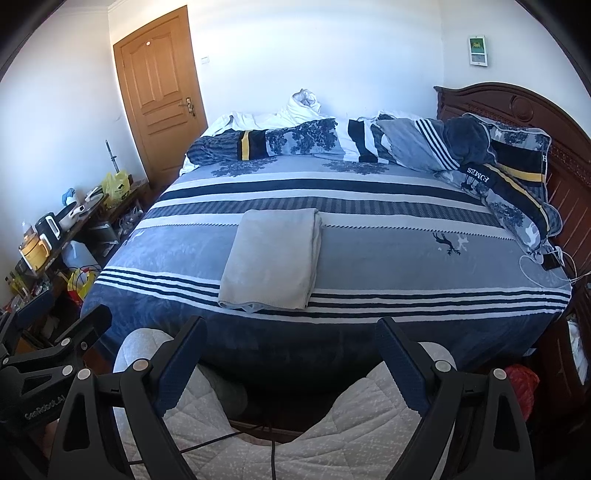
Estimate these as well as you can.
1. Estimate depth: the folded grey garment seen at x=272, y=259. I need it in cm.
The distance from the camera to the folded grey garment seen at x=272, y=259 is 56 centimetres.
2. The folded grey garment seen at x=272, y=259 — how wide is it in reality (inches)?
The folded grey garment seen at x=272, y=259 measures 9 inches across.
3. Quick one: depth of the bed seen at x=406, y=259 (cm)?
The z-distance from the camera to the bed seen at x=406, y=259 is 57 centimetres.
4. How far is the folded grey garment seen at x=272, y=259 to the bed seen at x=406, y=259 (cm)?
A straight line from the folded grey garment seen at x=272, y=259 to the bed seen at x=406, y=259 would be 36 centimetres long.
